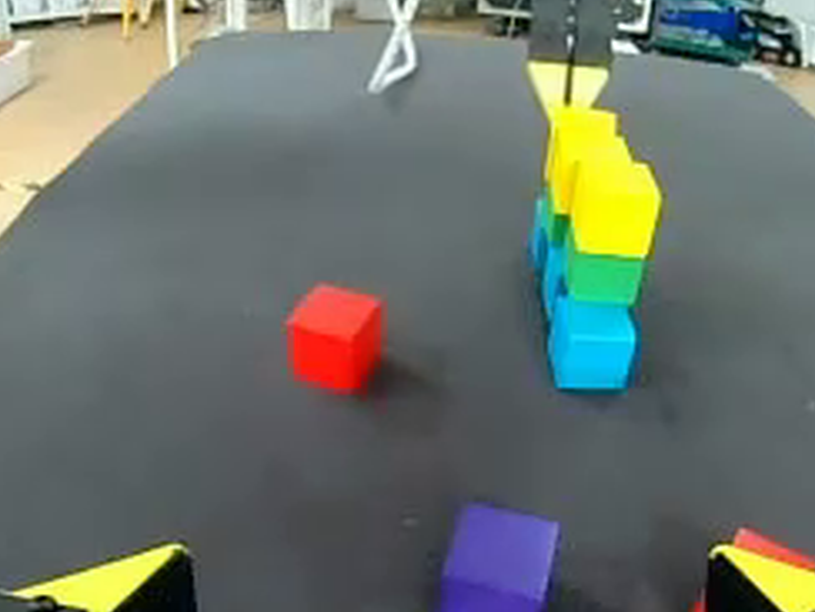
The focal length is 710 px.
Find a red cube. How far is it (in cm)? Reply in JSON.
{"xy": [332, 326], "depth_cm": 27.9}
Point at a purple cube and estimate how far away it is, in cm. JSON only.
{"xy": [496, 583], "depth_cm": 18.9}
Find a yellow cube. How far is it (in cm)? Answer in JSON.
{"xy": [612, 185], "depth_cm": 27.3}
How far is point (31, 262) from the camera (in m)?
0.352
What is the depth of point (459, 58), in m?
0.722
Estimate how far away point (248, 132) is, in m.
0.516
